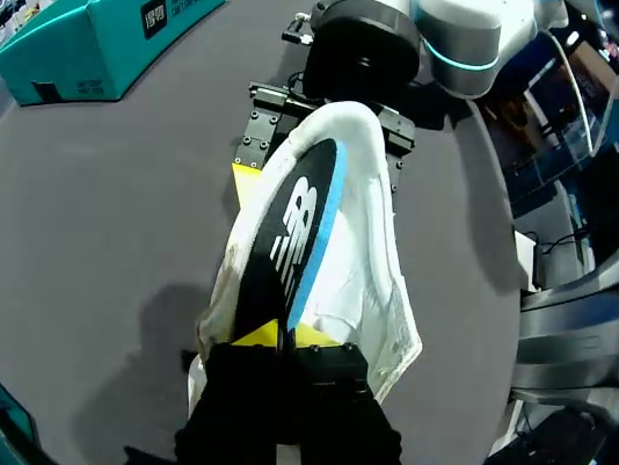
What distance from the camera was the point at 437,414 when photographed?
18.4cm

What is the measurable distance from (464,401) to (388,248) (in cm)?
25.2

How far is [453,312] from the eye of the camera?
0.227m

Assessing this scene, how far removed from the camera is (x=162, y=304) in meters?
0.161

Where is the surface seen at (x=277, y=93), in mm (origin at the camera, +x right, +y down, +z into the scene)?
(-22, -102, 159)

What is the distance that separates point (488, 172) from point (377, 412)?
0.426 meters

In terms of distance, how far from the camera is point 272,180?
126 mm

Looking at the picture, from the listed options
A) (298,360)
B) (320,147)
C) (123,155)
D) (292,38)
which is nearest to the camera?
(298,360)

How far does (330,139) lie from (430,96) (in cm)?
37.7

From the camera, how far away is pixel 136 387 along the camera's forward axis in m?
0.130

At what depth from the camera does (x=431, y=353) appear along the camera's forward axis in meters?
0.205

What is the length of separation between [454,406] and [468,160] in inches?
13.75

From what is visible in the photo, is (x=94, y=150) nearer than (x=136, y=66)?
Yes

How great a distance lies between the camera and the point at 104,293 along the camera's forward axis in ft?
0.480

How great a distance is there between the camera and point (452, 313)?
0.226 meters

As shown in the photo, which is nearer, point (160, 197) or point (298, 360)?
point (298, 360)

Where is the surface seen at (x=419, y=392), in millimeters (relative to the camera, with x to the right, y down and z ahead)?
(112, 159, 189)

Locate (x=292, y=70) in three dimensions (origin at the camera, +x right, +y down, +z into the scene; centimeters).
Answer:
(-2.0, -21.9, 27.9)

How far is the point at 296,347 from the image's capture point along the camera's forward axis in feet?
0.311

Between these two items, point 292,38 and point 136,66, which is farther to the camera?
point 136,66

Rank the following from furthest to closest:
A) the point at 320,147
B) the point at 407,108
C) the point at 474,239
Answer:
the point at 407,108 > the point at 474,239 > the point at 320,147

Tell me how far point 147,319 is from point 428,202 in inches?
11.99

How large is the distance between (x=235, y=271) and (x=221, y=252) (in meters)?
0.074
